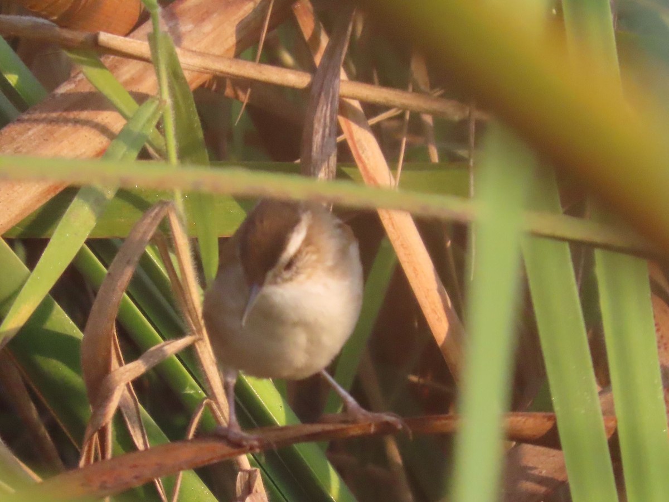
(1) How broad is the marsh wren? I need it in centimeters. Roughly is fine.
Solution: 5
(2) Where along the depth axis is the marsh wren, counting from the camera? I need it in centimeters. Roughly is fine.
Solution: 39
